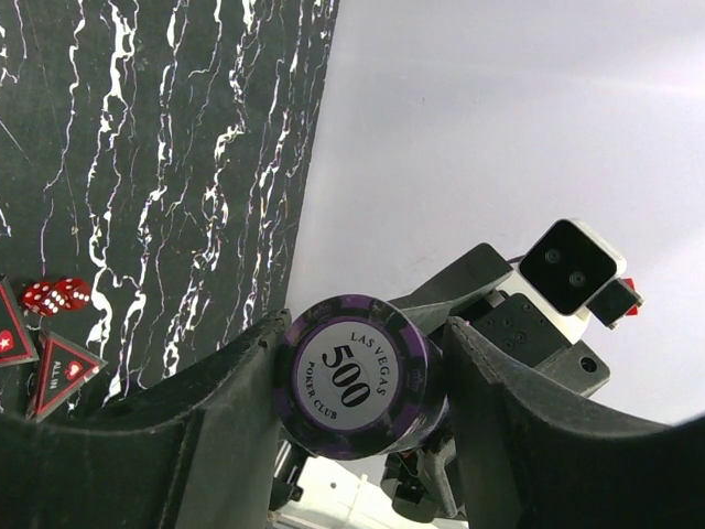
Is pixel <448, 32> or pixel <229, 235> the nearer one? Pixel <229, 235>
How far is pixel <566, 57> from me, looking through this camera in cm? 67.5 cm
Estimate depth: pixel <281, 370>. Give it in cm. 12.3 cm
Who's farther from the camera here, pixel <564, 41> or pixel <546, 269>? Pixel <564, 41>
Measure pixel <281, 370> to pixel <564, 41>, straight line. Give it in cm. 73.1 cm
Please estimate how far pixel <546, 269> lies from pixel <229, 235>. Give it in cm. 39.6 cm
